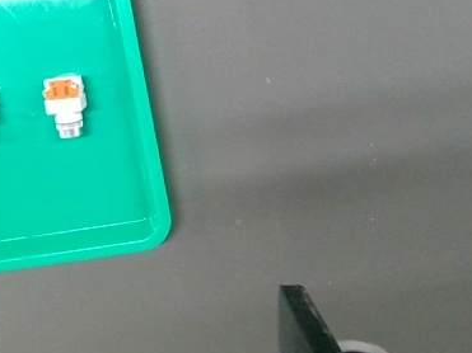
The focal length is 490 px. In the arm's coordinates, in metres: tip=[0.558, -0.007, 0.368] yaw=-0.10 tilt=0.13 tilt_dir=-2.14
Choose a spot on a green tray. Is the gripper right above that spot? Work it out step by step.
Green tray: at (18, 99)
Going straight down, the gripper lands at: (178, 122)
Offset right in the image ≈ -0.172 m
Offset up in the image ≈ 0.027 m
Image right, in the arm's axes = (cos(yaw), sin(yaw)) = (cos(-0.10), sin(-0.10)) = (0.995, -0.100)
Image up, in the arm's axes = (-sin(yaw), cos(yaw)) = (0.100, 0.995)
Move = offset right × image right + offset up × image up = -0.172 × (0.995, -0.100) + 0.027 × (0.100, 0.995) = (-0.168, 0.044) m
New position = tip + move = (0.558, -0.007) + (-0.168, 0.044) = (0.390, 0.037) m
Length of the move = √((-0.168)² + 0.044²) = 0.174 m
Lined up (within 0.02 m)? 0.174 ≥ 0.02, so no
